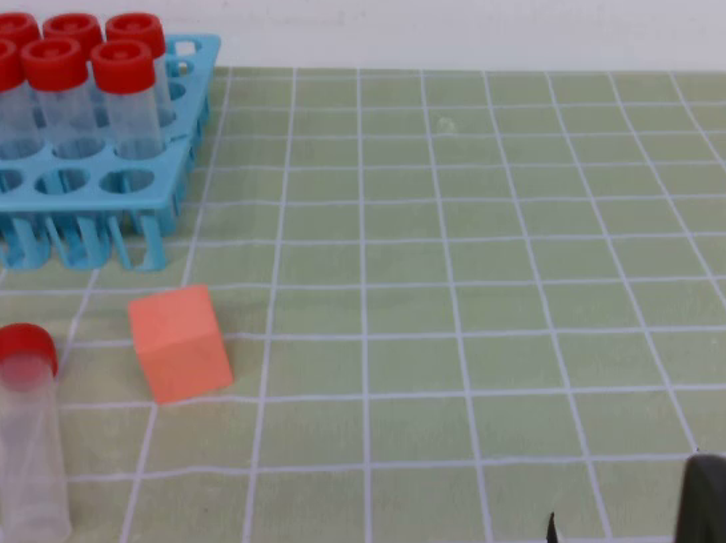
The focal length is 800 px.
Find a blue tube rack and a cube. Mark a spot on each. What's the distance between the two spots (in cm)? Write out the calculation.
Blue tube rack: at (72, 206), depth ≈ 38.3 cm
Cube: at (179, 346), depth ≈ 33.8 cm
Difference in the image plane ≈ 8.9 cm
Depth difference = 38.3 − 33.8 = 4.5 cm
Total distance = √(difference in the image plane² + depth difference²) = √(8.9² + 4.5²) = 10.0 cm
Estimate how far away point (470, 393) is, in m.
0.364
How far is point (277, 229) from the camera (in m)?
0.452
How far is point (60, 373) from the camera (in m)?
0.369
